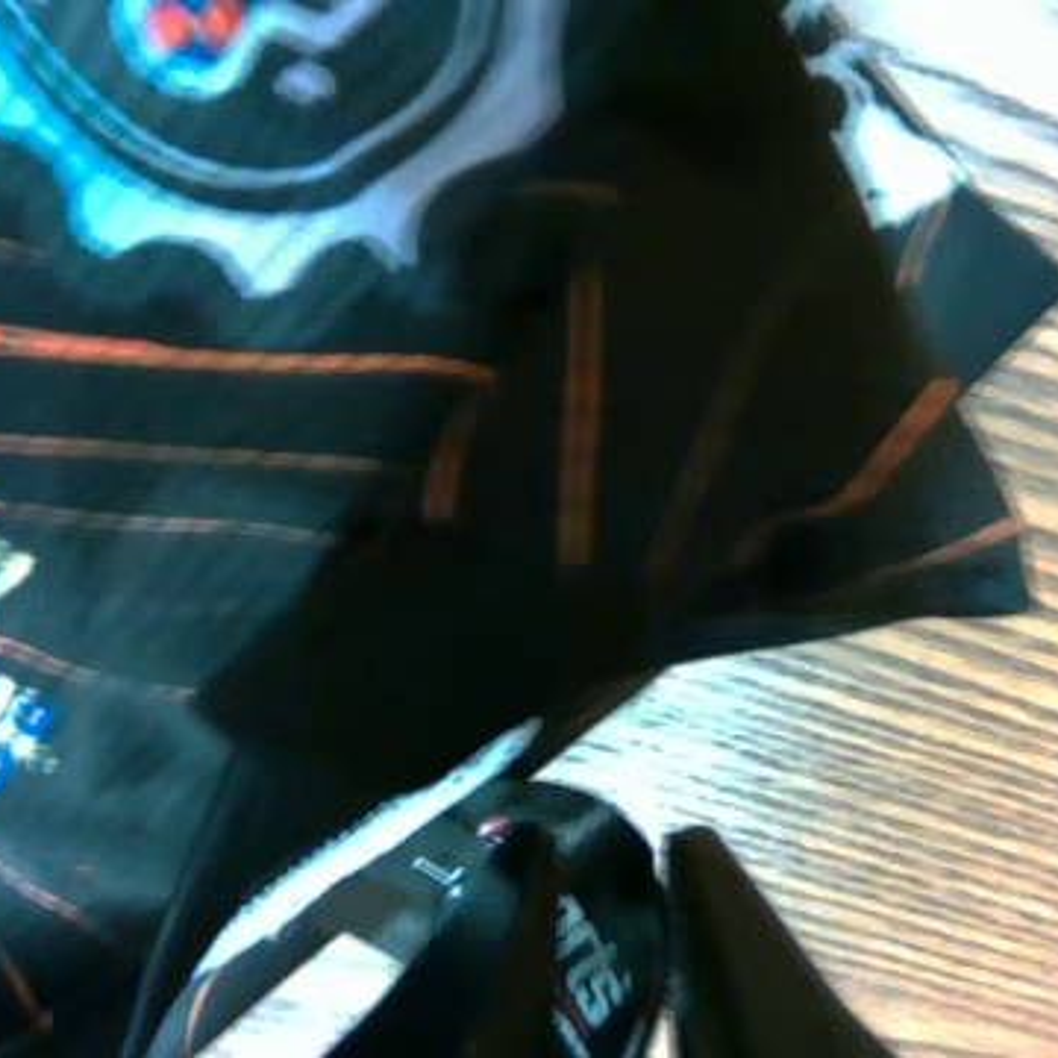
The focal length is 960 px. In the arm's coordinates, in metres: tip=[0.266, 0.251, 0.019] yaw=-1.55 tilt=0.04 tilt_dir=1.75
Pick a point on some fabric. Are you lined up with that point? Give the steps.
Fabric: at (318, 365)
Where the gripper would land: (617, 712)
Error right in the image ≈ -0.032 m
Error up in the image ≈ 0.044 m
Image right, in the arm's axes = (cos(yaw), sin(yaw)) = (cos(-1.55), sin(-1.55)) = (0.021, -1.000)
Image up, in the arm's axes = (-sin(yaw), cos(yaw)) = (1.000, 0.021)
Move = error right × image right + error up × image up = -0.032 × (0.021, -1.000) + 0.044 × (1.000, 0.021) = (0.043, 0.033) m
New position = tip + move = (0.266, 0.251) + (0.043, 0.033) = (0.309, 0.284) m
Distance to move = √(0.043² + 0.033²) = 0.054 m
Lined up (within 0.02 m)? 0.054 ≥ 0.02, so no
